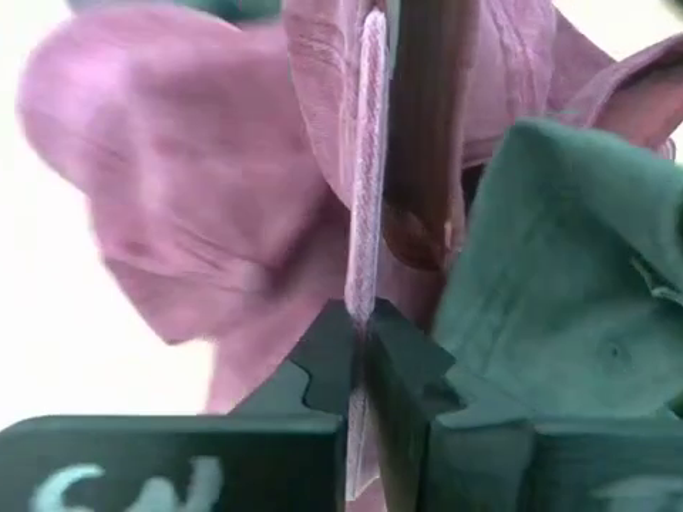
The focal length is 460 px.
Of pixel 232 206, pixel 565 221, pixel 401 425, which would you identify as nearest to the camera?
pixel 401 425

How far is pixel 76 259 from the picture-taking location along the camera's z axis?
35.9 centimetres

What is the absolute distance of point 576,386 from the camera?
0.533 ft

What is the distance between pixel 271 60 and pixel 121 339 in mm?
235

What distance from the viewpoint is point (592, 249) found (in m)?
0.156

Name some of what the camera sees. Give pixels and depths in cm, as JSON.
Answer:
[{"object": "dark green hat", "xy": [582, 270], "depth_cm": 15.7}, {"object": "maroon hat", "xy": [357, 270], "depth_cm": 9.5}]

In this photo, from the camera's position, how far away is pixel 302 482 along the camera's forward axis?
0.035 metres

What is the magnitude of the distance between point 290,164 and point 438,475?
0.624 feet

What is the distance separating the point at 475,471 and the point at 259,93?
0.218 metres

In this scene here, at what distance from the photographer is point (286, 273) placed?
238 mm

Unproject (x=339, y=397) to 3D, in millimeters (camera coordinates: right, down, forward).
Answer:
(0, 20, 64)

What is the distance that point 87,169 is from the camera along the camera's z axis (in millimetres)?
236

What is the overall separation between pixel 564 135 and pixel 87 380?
0.362 m

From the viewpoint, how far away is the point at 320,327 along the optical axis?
3.50 inches

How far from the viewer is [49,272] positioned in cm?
36.8

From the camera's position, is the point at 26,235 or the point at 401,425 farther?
the point at 26,235

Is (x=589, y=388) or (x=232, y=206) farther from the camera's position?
(x=232, y=206)

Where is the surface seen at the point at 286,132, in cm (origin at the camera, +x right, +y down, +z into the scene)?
(-2.8, -6.2, 23.3)
